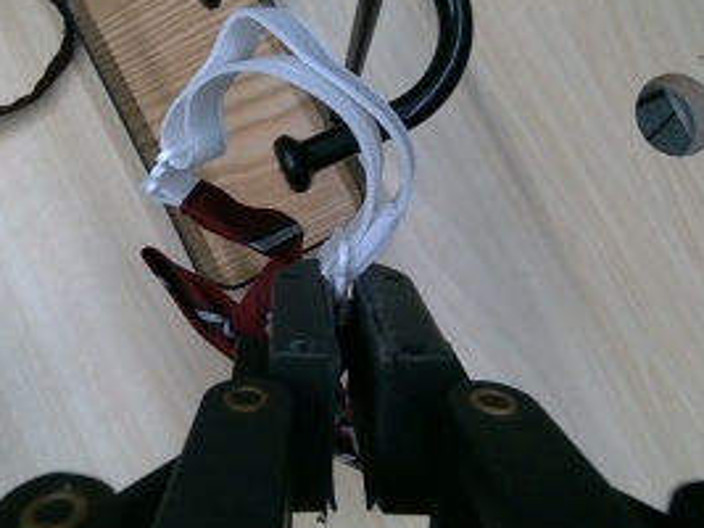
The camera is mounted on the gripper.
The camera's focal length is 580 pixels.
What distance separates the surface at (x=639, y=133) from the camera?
14.0 inches.

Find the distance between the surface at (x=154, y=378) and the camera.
11.7 inches.

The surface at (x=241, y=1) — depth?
12.2 inches.

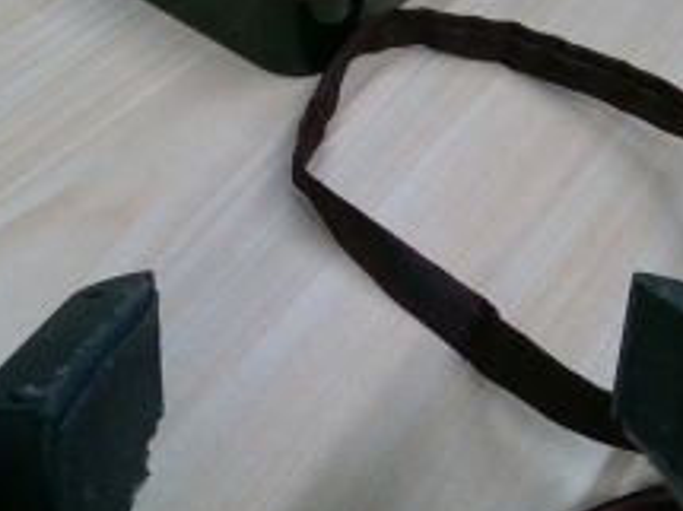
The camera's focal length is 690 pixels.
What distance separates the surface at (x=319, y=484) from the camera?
5.9 inches.

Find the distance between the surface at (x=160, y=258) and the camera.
7.0 inches.

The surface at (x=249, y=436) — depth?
6.1 inches.

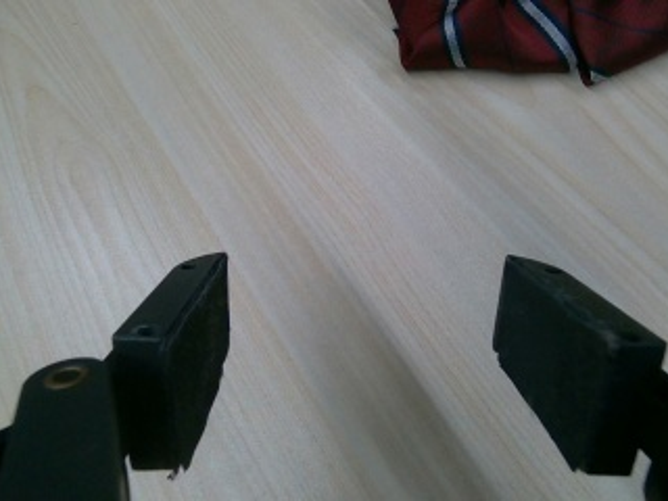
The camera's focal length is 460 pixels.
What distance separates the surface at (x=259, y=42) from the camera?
7.9 inches.

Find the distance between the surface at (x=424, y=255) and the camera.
6.5 inches.

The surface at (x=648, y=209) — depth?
6.4 inches.

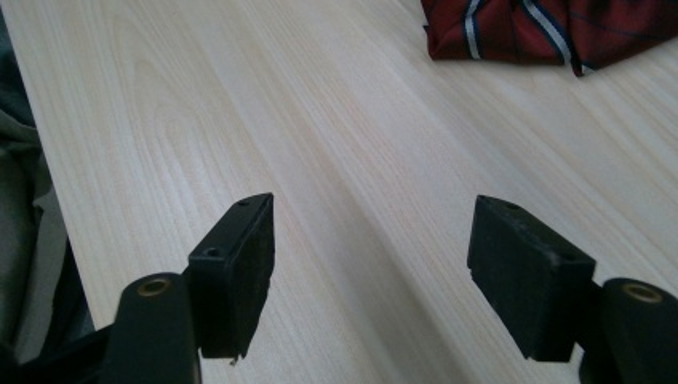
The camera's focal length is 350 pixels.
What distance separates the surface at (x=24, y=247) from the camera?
9.6 inches.

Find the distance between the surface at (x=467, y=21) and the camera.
6.5 inches.

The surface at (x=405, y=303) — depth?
5.8 inches.

